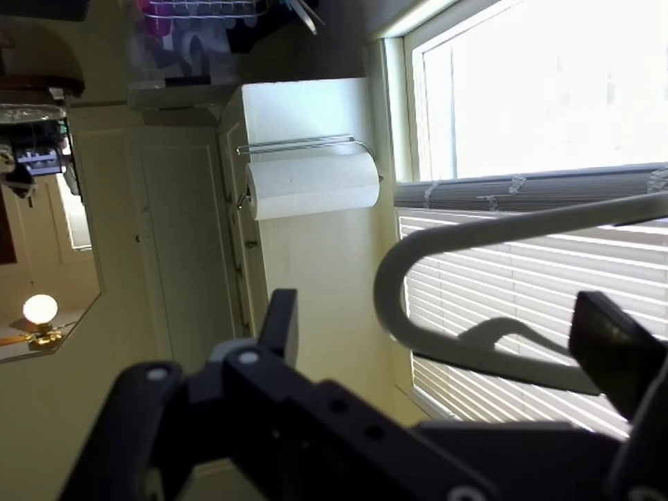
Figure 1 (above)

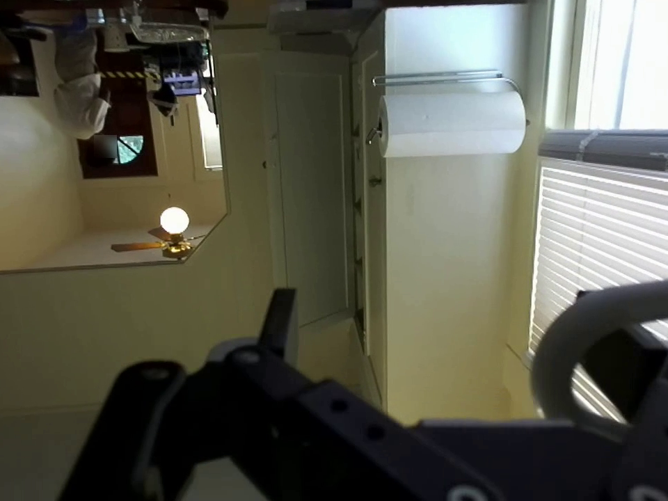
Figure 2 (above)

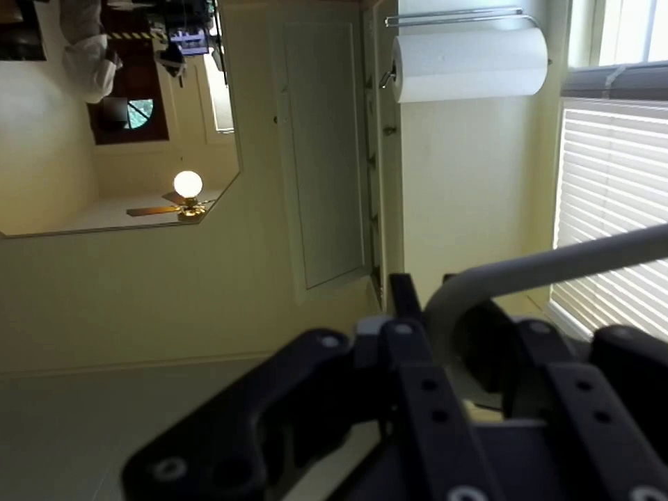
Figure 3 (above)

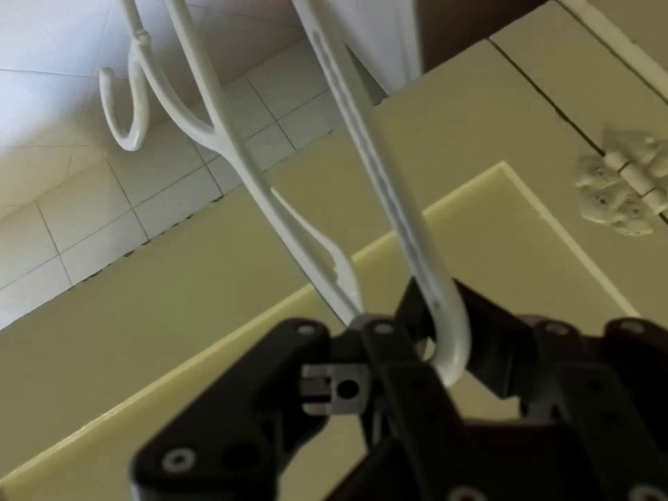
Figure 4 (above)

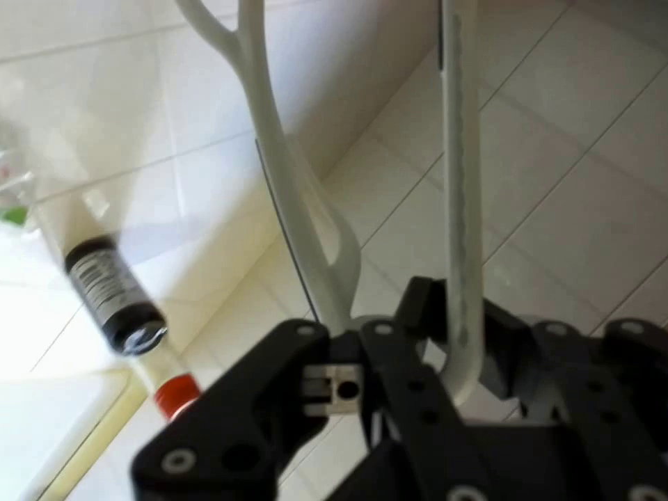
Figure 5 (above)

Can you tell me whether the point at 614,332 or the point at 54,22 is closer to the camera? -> That's the point at 614,332.
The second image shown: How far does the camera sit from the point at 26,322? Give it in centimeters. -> About 225 cm from the camera.
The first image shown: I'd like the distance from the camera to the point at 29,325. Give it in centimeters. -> Roughly 421 cm from the viewpoint.
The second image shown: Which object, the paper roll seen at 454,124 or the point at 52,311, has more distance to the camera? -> The point at 52,311.
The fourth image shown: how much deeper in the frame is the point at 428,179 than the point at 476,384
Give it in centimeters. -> By about 15 cm.
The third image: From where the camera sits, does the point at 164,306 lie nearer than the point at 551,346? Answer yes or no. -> no
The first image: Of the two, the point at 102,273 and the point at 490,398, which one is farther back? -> The point at 102,273, I'd say.
